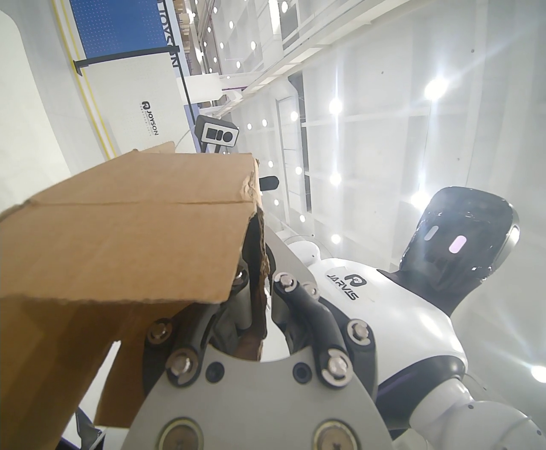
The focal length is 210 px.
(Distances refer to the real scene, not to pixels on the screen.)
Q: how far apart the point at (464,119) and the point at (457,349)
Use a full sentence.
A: The point at (457,349) lies at a distance from the point at (464,119) of about 4.06 meters.
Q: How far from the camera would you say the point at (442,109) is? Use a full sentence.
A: Along the camera's viewing axis, the point at (442,109) is 2.92 meters out.
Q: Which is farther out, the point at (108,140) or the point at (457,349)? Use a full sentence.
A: Between the point at (108,140) and the point at (457,349), the more distant from the lens is the point at (108,140).
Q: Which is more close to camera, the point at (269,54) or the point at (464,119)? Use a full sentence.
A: Comparing how far the point at (269,54) and the point at (464,119) are from the camera, the nearer is the point at (464,119).
